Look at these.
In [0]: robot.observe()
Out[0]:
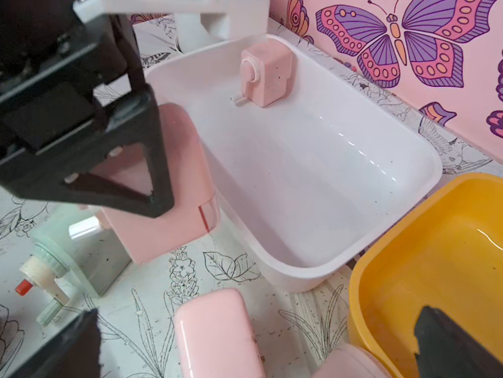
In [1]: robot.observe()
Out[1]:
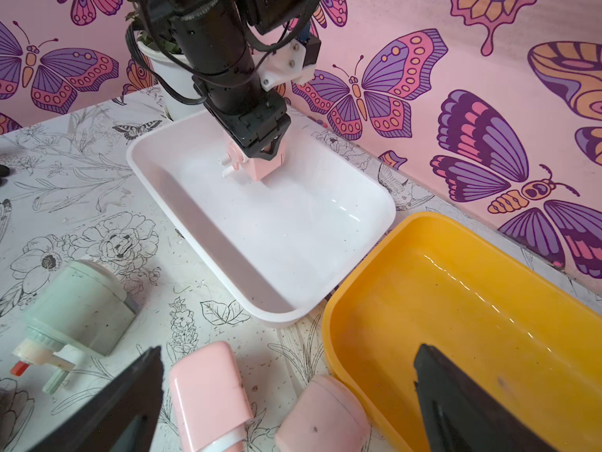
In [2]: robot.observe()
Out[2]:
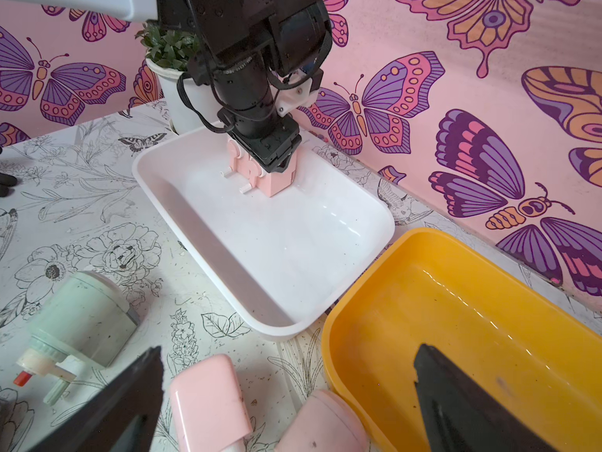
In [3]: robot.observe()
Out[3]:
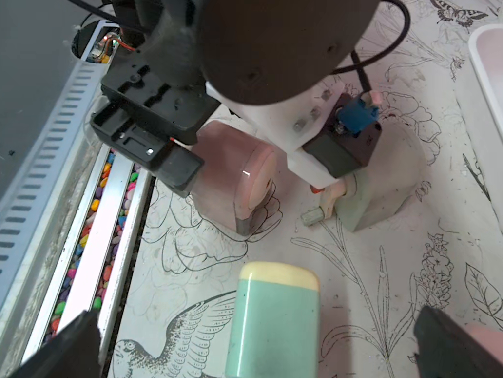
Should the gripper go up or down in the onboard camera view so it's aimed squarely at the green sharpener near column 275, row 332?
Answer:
Down, in the camera frame.
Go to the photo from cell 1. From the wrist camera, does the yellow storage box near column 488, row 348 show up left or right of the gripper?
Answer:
Hmm, right.
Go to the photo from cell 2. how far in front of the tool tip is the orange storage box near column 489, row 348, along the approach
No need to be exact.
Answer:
Approx. 16 cm.
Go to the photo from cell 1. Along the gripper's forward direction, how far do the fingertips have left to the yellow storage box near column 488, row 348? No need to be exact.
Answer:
Estimated 16 cm.
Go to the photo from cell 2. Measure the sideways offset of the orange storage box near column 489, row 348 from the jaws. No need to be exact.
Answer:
25 cm to the right, roughly.
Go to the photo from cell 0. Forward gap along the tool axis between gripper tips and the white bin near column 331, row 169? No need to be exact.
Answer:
Approx. 32 cm.
